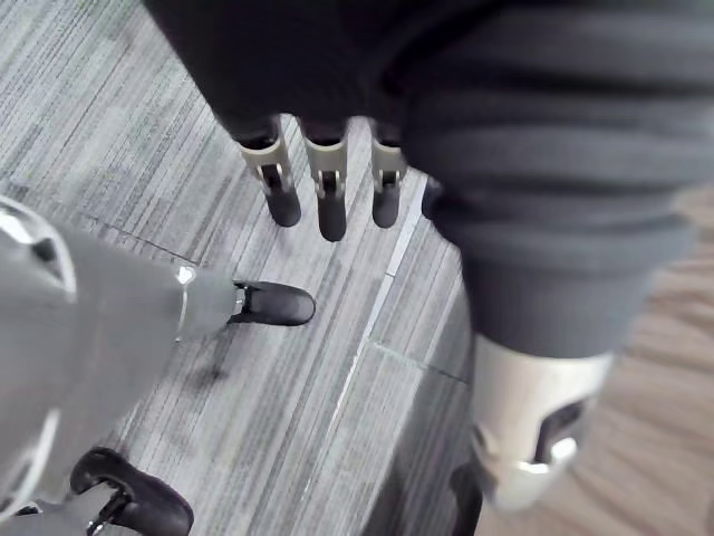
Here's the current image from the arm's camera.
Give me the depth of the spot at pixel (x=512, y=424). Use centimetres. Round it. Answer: 7 cm
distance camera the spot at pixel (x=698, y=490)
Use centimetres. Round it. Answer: 25 cm
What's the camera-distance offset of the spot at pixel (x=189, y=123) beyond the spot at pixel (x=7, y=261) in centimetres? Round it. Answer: 41 cm
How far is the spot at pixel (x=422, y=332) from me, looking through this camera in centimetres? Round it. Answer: 61 cm
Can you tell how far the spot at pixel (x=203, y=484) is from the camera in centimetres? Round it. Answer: 52 cm
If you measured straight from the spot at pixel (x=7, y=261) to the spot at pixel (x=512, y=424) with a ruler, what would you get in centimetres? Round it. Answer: 20 cm
